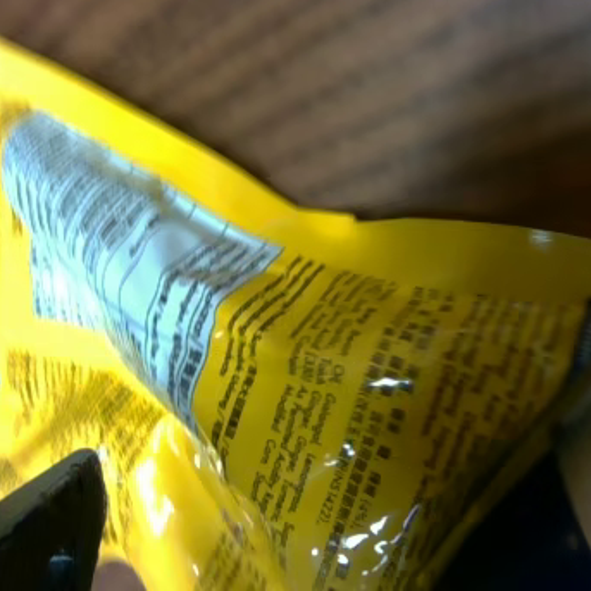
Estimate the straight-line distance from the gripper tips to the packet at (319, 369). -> Around 2.6 cm, I'd say.
